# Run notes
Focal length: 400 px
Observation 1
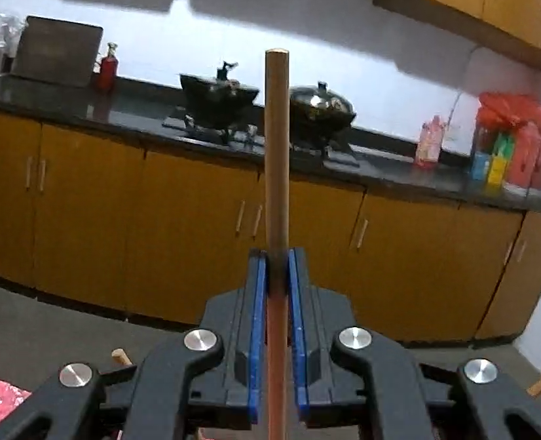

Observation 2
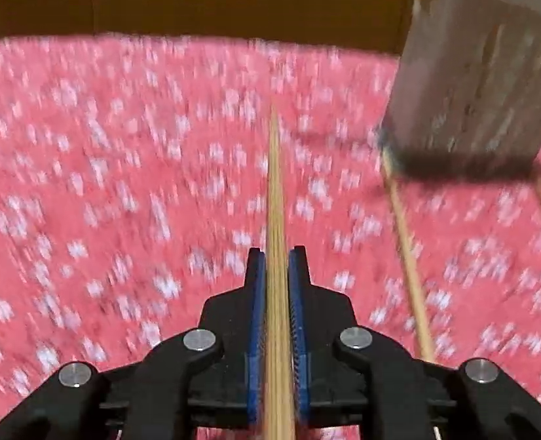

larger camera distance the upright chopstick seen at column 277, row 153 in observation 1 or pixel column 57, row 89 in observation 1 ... pixel column 57, row 89 in observation 1
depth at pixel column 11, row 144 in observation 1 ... 1.2m
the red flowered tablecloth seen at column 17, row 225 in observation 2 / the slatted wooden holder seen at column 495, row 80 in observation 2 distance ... 0.3m
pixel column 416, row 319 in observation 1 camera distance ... 1.6m
